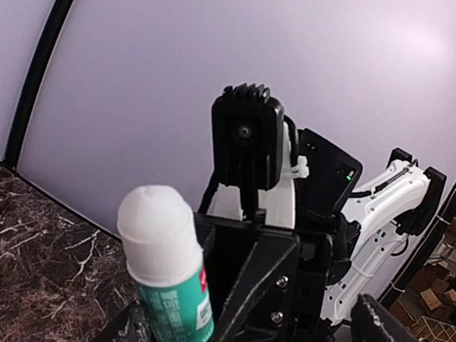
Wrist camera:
Expressed in the hand's own frame, the displacement to the round white cap at column 156, row 219 is 2 cm left, 4 cm up and 0 cm forward.
